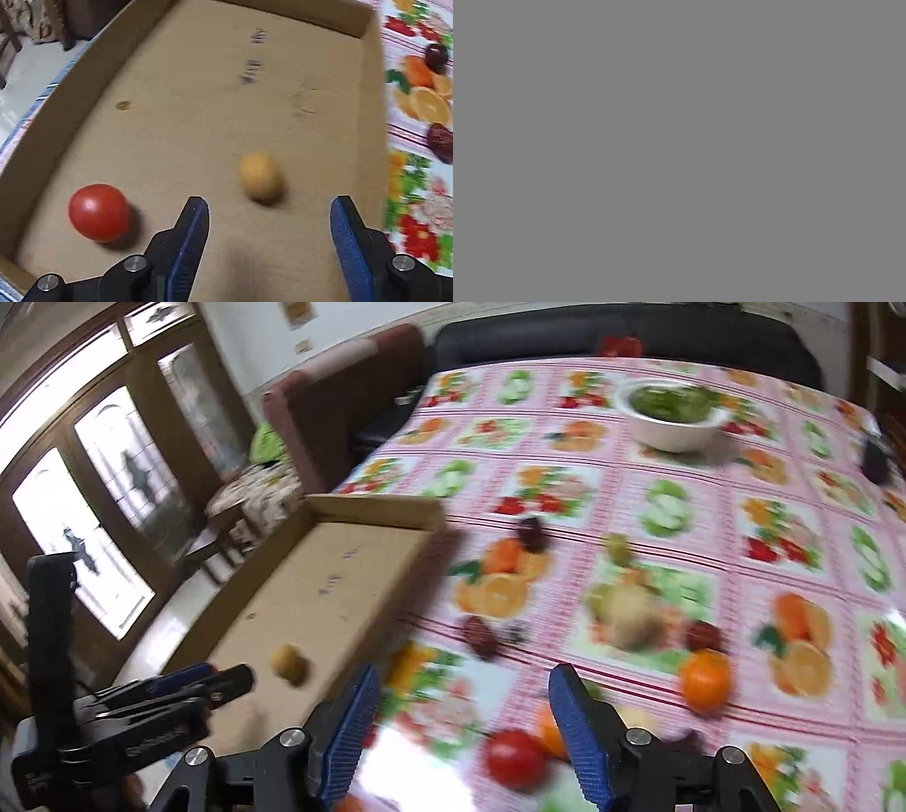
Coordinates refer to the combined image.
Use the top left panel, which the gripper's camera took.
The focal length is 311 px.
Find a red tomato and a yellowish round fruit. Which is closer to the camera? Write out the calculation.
Red tomato: at (99, 212), depth ≈ 13.7 cm
Yellowish round fruit: at (262, 176), depth ≈ 16.6 cm
Depths: 13.7 < 16.6
Closer: red tomato
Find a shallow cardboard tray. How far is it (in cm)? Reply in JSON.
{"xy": [209, 75], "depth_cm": 23.3}
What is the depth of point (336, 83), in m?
0.25
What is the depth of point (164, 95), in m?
0.22
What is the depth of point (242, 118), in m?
0.21
